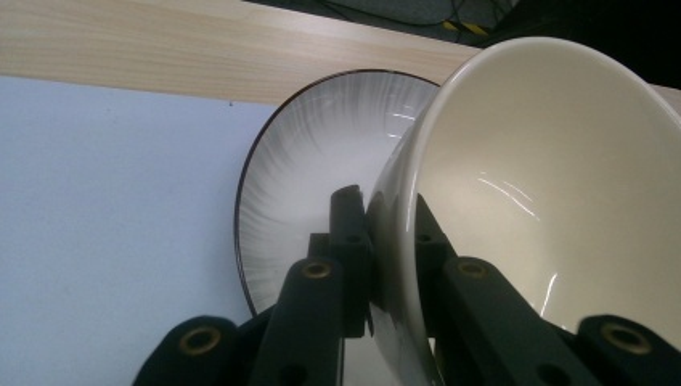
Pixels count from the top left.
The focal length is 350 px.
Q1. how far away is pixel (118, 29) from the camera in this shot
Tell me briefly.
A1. It's 20.5 cm away.

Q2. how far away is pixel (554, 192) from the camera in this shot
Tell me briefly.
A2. It's 13.1 cm away.

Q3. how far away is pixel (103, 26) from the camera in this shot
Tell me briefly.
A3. It's 20.3 cm away.

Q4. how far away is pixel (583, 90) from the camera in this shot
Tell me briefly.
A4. It's 10.3 cm away.

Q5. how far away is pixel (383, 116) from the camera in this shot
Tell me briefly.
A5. It's 20.3 cm away.

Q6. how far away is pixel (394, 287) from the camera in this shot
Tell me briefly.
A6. It's 7.3 cm away.

